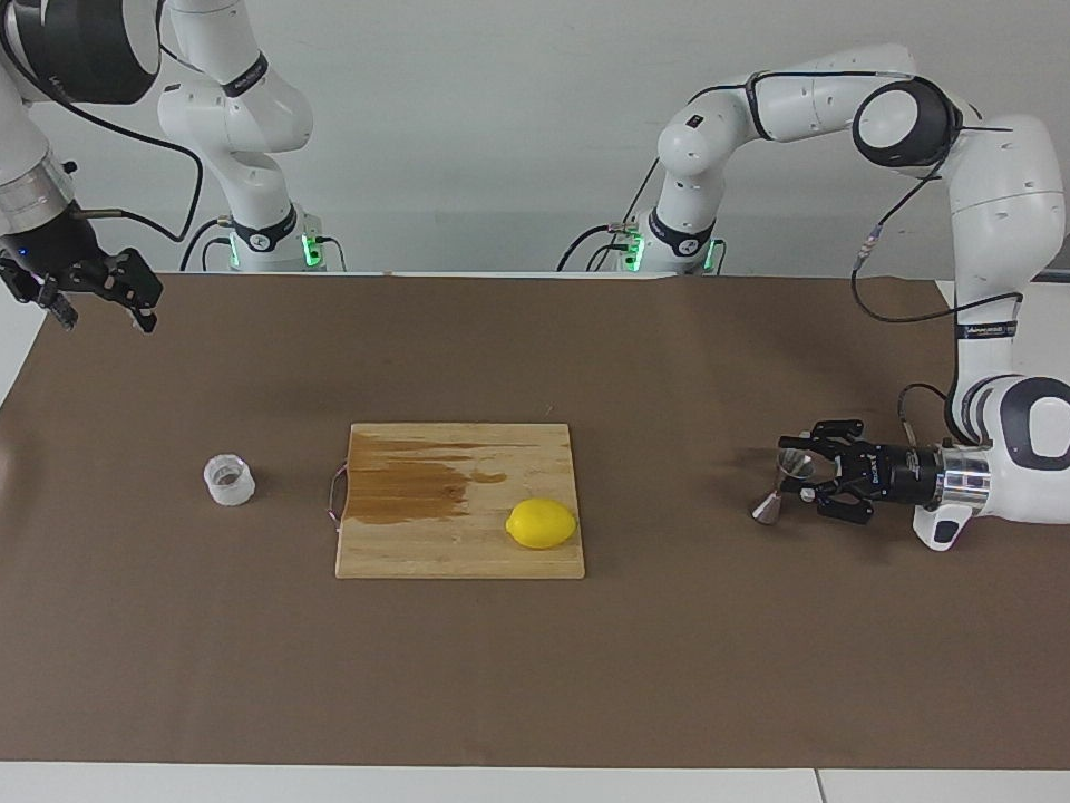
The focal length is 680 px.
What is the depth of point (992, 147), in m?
0.814
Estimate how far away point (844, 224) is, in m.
1.956
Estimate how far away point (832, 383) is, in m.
1.111
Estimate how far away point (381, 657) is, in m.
0.849
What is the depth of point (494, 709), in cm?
81.4
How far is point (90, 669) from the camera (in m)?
0.837
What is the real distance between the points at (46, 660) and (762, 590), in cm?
91.3
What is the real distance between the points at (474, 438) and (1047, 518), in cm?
71.0
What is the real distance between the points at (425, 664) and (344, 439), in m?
0.352
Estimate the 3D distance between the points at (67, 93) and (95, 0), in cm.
8.0
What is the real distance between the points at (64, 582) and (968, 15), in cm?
204.8
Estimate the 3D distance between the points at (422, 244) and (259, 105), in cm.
95.0
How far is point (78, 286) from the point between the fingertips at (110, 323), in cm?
8.4
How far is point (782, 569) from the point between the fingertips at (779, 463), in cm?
14.5
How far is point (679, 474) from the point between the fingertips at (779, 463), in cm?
14.7
